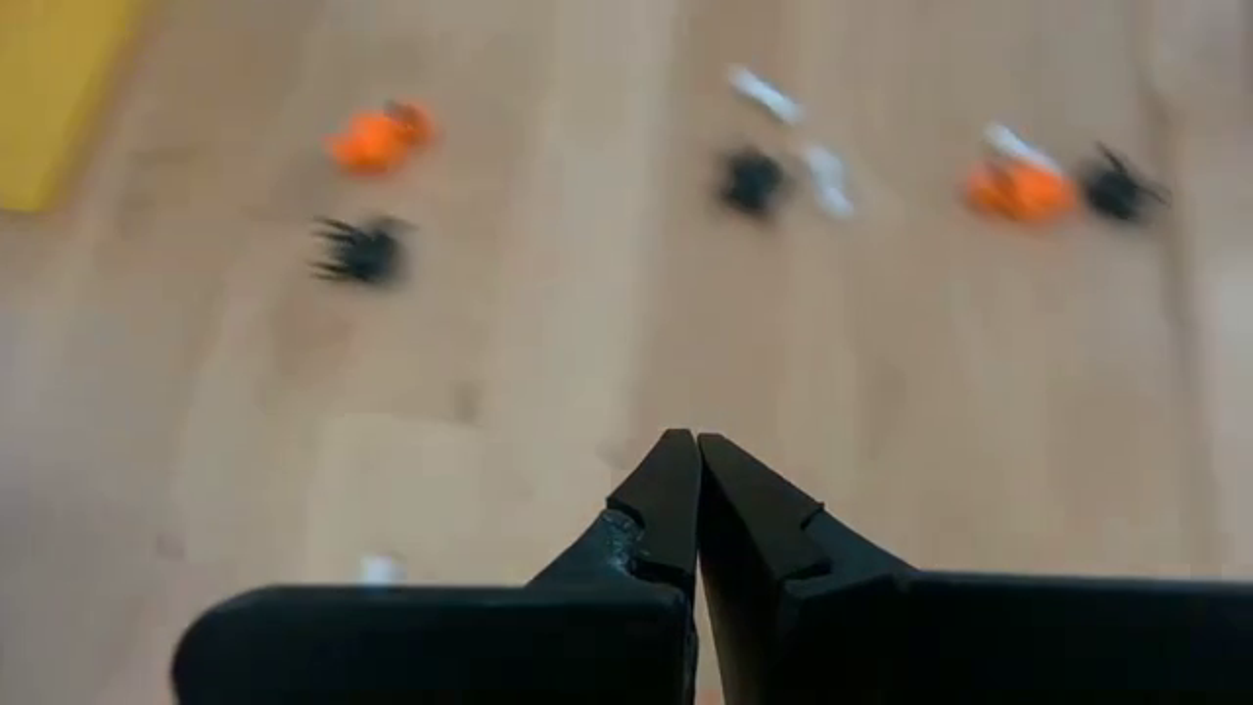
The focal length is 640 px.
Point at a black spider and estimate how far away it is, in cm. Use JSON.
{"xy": [363, 245], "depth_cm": 20.5}
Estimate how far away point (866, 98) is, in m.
0.236
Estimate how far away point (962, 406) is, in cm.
20.0
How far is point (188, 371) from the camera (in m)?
0.191
